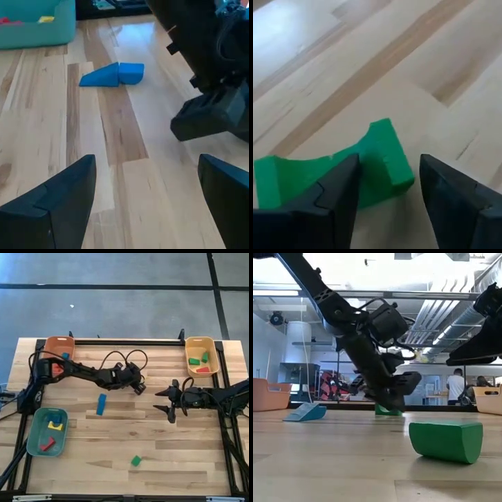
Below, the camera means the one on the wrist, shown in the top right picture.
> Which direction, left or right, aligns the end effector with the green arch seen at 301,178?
left
